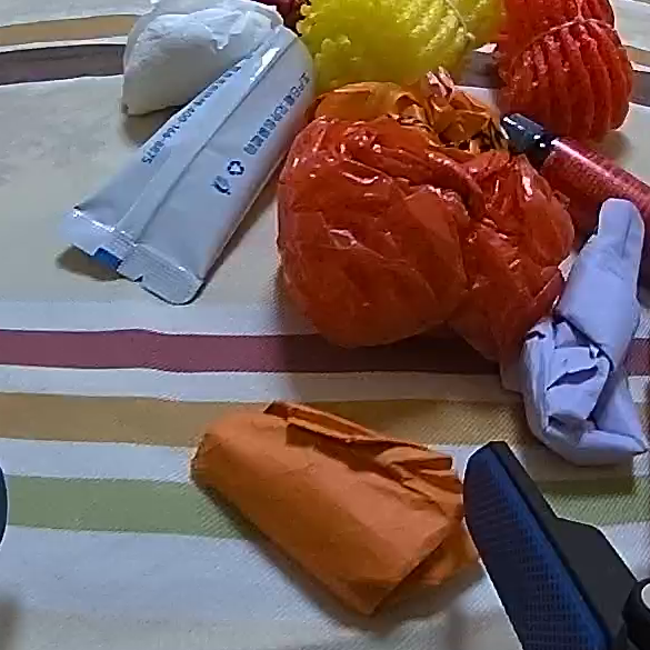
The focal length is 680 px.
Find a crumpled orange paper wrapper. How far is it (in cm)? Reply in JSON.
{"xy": [336, 515], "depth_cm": 11.9}
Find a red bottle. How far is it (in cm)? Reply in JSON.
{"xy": [613, 182], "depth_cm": 17.6}
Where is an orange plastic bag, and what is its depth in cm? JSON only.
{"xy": [402, 237], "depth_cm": 13.8}
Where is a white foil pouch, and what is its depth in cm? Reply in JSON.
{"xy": [202, 170], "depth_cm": 18.5}
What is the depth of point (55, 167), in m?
0.214
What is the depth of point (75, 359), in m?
0.161
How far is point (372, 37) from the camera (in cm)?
19.3
